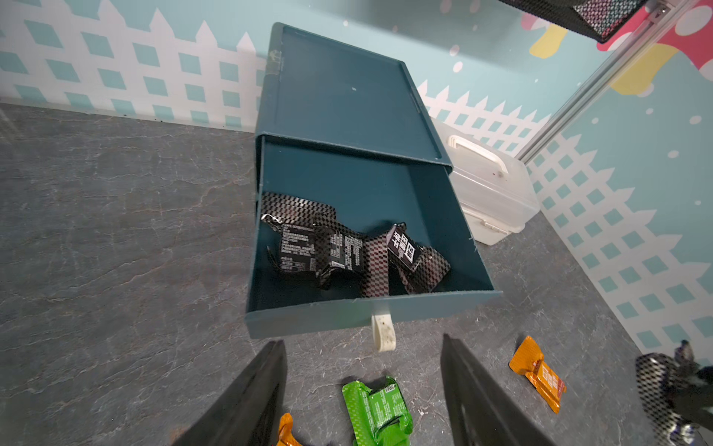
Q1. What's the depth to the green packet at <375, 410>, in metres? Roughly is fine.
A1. 0.29

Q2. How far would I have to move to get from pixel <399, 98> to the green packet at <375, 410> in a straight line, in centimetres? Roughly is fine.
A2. 35

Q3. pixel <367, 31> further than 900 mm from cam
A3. no

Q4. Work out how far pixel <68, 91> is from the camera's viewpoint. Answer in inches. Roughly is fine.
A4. 16

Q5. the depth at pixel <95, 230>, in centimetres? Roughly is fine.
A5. 32

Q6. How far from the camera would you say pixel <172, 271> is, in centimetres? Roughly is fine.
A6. 32

